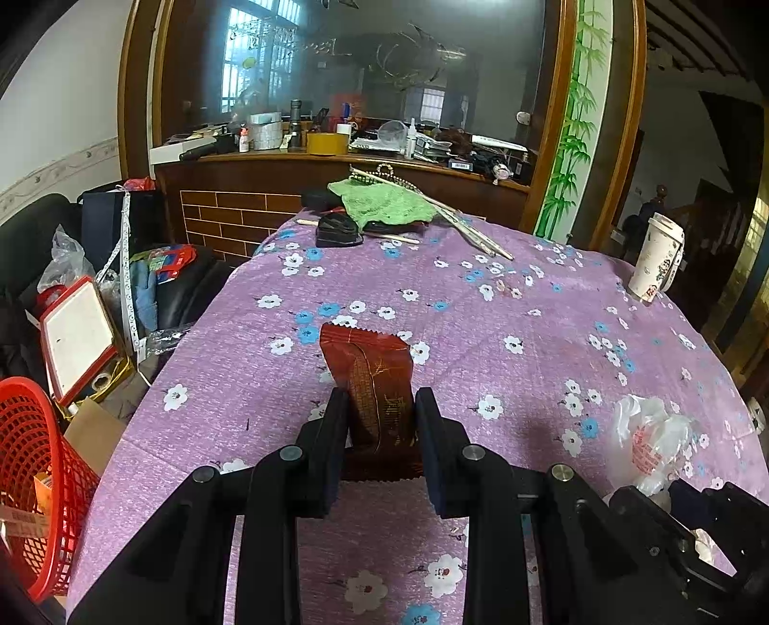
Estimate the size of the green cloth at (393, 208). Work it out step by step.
Physical size: about 14.6 cm
Endpoints: (342, 201), (435, 214)
Size in pixels = sqrt((435 - 342)^2 + (214 - 201)^2) = 94 px
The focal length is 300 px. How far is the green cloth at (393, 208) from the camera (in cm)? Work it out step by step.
Depth = focal length * physical size / size in pixels = 300 * 14.6 / 94 = 46.6 cm
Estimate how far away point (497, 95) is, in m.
0.626
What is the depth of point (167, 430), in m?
0.159
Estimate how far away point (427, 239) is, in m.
0.467
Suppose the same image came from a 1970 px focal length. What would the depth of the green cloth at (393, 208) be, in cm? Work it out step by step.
Depth = focal length * physical size / size in pixels = 1970 * 14.6 / 94 = 306.0 cm
